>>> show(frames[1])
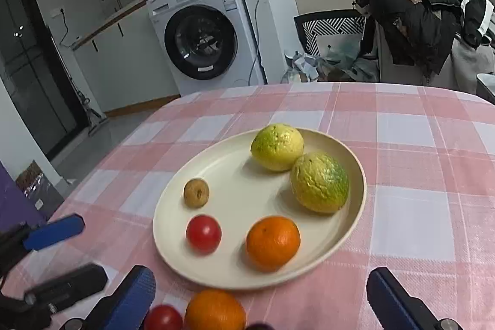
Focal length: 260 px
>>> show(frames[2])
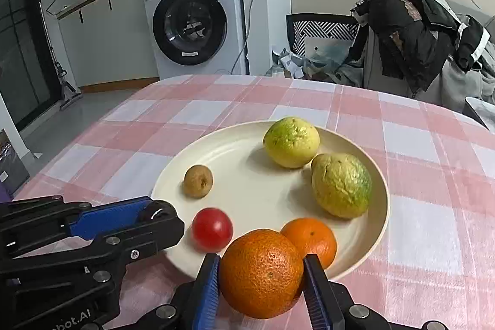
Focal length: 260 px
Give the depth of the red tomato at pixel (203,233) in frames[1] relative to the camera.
20.5 centimetres.
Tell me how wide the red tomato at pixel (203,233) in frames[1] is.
3.0 centimetres.
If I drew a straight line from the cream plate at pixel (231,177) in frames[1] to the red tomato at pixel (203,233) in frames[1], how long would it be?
9.9 centimetres.
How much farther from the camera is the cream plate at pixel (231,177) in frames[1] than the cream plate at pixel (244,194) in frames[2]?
5.2 centimetres.
